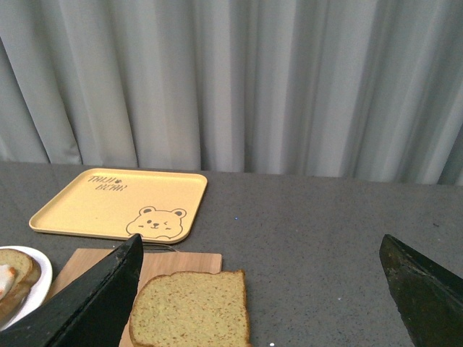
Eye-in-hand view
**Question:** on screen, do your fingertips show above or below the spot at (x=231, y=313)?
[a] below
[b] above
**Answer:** b

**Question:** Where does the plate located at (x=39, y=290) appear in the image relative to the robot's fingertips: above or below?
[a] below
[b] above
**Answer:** a

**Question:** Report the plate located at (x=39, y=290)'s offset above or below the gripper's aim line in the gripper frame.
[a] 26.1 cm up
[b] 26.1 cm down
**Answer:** b

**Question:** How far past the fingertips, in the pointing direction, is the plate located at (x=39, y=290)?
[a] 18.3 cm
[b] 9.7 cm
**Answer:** a

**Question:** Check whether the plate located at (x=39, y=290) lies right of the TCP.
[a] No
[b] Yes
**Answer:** a

